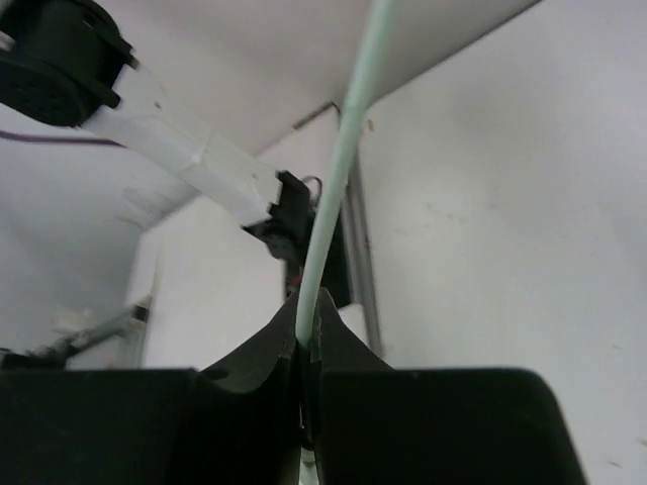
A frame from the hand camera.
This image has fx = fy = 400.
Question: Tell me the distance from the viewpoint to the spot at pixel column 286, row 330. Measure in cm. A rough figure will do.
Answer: I'd estimate 10 cm.

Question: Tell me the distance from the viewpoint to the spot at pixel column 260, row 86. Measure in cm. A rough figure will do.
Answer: I'd estimate 70 cm.

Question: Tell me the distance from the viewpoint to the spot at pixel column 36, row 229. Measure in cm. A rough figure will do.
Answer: I'd estimate 100 cm.

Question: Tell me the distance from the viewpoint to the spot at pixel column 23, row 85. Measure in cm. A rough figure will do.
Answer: I'd estimate 30 cm.

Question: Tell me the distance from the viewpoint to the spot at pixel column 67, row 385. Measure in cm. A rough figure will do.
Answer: I'd estimate 3 cm.

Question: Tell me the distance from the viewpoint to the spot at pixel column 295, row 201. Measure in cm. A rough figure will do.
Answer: I'd estimate 48 cm.

